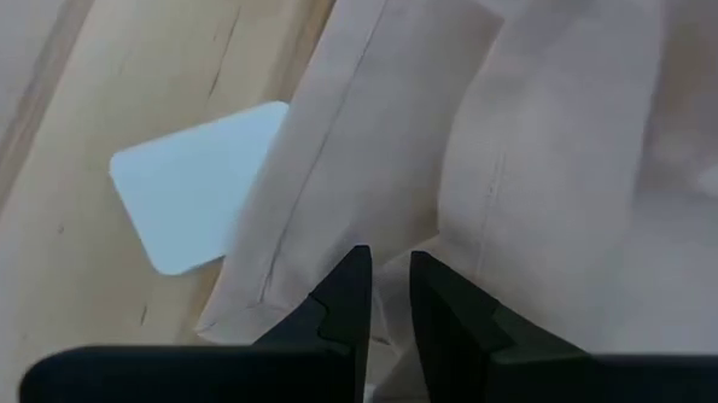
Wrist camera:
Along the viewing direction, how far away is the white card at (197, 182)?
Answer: approximately 108 mm
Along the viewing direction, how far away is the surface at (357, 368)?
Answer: approximately 65 mm
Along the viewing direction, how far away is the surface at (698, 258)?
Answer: approximately 134 mm
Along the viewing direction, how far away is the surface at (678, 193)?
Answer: approximately 134 mm
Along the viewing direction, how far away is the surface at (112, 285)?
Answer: approximately 102 mm
